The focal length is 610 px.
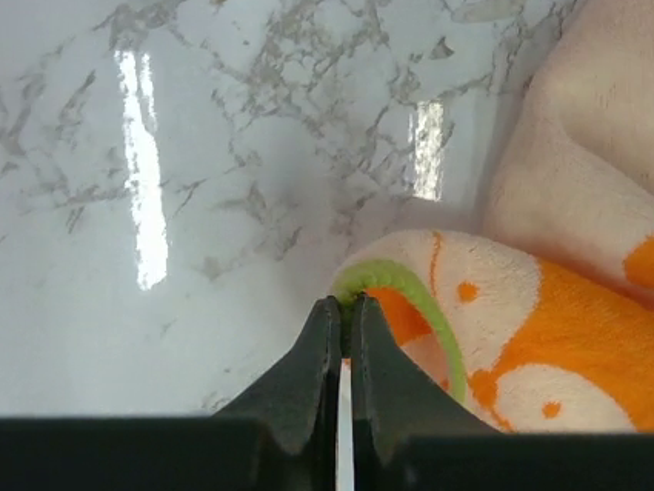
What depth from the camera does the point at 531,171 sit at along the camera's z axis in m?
0.20

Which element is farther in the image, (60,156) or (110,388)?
(110,388)

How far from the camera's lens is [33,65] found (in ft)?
0.62

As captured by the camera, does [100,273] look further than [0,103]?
Yes

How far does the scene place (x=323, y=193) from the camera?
21.1cm

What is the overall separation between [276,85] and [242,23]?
0.071 feet

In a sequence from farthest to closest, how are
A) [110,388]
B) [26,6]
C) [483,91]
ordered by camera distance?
[110,388] → [483,91] → [26,6]

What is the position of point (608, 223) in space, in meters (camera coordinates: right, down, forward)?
(0.094, -0.007, 0.197)

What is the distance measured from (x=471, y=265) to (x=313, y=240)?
5.6 centimetres

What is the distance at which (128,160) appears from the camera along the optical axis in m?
0.20

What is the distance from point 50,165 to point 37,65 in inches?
1.24

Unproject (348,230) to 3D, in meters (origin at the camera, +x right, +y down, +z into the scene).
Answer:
(0.008, -0.006, 0.217)

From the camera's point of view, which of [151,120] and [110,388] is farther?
[110,388]

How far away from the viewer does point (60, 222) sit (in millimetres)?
206

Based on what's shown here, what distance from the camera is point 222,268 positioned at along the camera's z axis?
0.711ft

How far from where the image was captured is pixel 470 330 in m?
0.21

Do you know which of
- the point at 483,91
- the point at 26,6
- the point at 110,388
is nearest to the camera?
the point at 26,6

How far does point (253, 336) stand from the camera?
0.23 metres

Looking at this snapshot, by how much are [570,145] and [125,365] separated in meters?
0.18

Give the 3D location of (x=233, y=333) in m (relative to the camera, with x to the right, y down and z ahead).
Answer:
(-0.035, 0.032, 0.226)

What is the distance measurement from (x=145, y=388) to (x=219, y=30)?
0.13m

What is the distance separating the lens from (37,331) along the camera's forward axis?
21.8 cm

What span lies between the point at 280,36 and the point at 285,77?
0.01m
